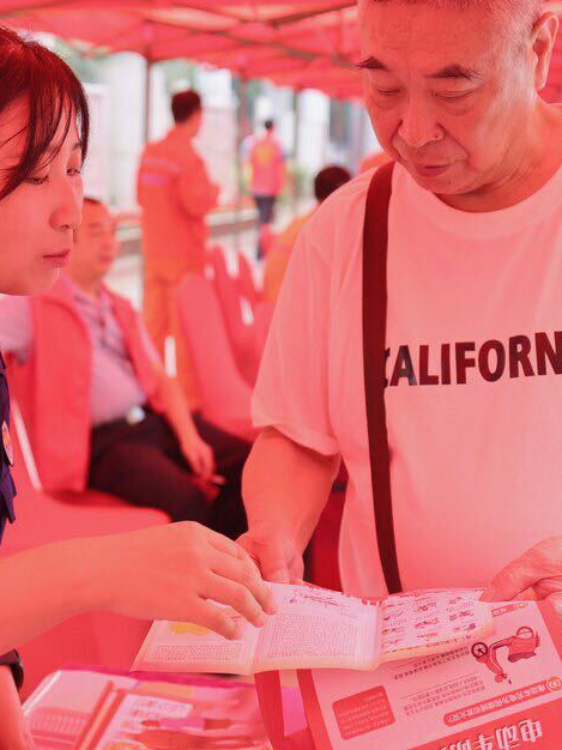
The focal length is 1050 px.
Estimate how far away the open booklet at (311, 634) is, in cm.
111.2
